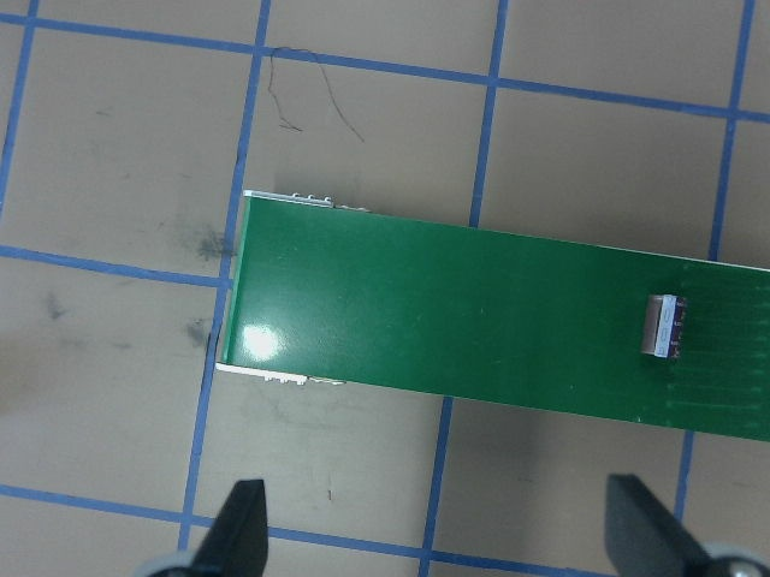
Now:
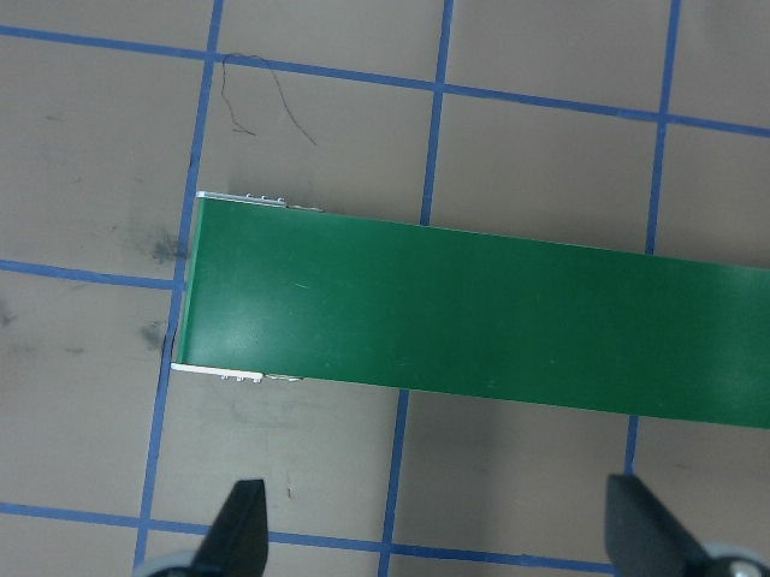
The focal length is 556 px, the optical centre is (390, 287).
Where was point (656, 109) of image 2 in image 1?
[725, 105]
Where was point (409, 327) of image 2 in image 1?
[456, 333]
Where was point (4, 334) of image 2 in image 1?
[54, 328]
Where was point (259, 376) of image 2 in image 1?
[302, 379]
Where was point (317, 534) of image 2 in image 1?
[356, 537]
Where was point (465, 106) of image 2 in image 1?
[518, 101]
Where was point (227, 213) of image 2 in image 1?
[274, 212]
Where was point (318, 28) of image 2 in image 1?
[367, 20]
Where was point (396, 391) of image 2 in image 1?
[440, 397]
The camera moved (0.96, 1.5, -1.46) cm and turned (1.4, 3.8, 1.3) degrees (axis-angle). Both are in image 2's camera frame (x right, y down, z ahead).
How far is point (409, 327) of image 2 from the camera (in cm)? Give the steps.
Same point in image 1: (456, 333)
Lens distortion: small
With the camera's turn undone = (456, 333) rotated by (-1.4, -3.8, -1.3) degrees = (420, 345)
Parallax in y = 345 − 327 = 18 px
Pixels from centre = 345 − 287 = 58 px
Depth = (focal length × move down − pixels from centre × move ahead) ÷ parallax = (556 × 1.5 − 58 × (-1.46)) ÷ 18 = (834 − (-84.68)) ÷ 18 = 918.68 ÷ 18 = 51.0 cm
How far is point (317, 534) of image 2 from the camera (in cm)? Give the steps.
Same point in image 1: (356, 537)
Lens distortion: small
With the camera's turn undone = (356, 537) rotated by (-1.4, -3.8, -1.3) degrees = (324, 556)
Parallax in y = 556 − 534 = 22 px
Pixels from centre = 556 − 287 = 269 px
Depth = (focal length × move down − pixels from centre × move ahead) ÷ parallax = (556 × 1.5 − 269 × (-1.46)) ÷ 22 = (834 − (-392.74)) ÷ 22 = 1226.74 ÷ 22 = 55.8 cm
